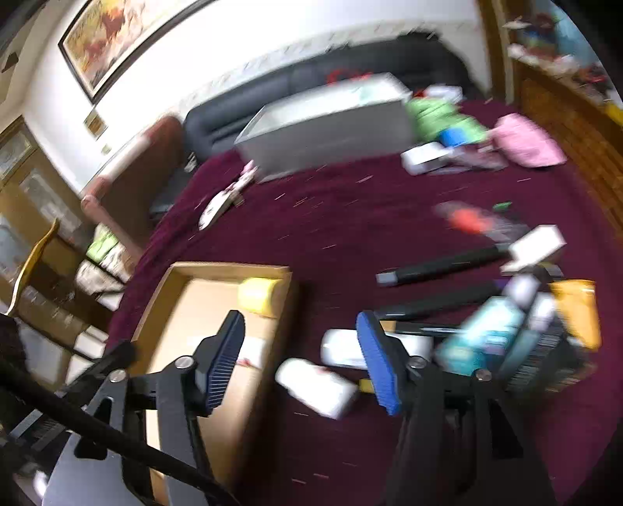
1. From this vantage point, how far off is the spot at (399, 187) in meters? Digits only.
0.302
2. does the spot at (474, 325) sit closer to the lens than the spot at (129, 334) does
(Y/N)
Y
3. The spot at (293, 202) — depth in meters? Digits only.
0.363
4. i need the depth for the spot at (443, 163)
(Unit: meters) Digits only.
0.291
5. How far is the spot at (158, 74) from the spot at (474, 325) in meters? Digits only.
2.078
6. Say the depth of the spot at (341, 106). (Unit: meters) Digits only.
0.433
